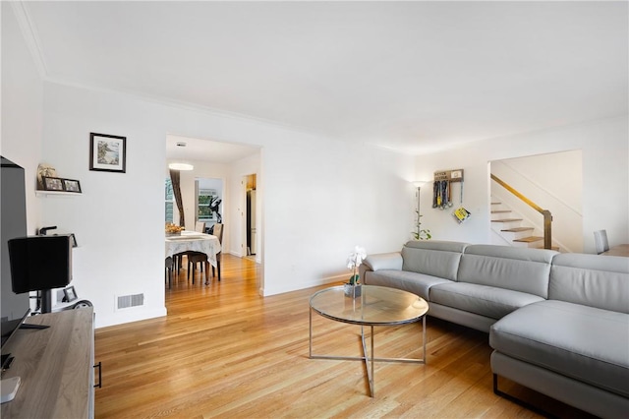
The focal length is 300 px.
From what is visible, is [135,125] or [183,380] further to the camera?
[135,125]

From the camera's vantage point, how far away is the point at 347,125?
14.2 ft

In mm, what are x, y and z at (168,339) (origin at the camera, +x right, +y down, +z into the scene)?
(-1357, 1210, 2744)

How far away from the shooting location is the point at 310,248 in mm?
4703

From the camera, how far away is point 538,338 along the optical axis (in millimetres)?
1727

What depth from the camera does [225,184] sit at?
802 centimetres

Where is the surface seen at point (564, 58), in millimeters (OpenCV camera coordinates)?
(2040, -1231, 2408)

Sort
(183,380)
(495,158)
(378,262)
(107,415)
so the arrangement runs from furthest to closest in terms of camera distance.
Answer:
(495,158) → (378,262) → (183,380) → (107,415)

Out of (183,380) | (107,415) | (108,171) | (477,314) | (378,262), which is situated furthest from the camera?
(378,262)

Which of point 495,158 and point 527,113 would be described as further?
point 495,158

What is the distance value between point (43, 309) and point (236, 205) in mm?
5998

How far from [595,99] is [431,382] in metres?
3.57

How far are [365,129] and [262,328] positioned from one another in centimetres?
315

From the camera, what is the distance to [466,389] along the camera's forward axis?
1972mm

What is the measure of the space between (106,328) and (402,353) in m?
2.88

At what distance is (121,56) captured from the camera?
7.91 feet

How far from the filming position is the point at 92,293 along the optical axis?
9.69 ft

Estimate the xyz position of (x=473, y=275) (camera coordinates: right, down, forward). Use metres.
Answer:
(1.65, 0.69, 3.07)

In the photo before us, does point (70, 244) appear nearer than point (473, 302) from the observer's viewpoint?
Yes

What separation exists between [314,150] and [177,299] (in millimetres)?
2947

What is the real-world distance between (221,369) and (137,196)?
6.79 ft

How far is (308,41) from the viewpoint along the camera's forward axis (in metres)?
2.18

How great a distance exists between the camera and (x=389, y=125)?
14.1ft
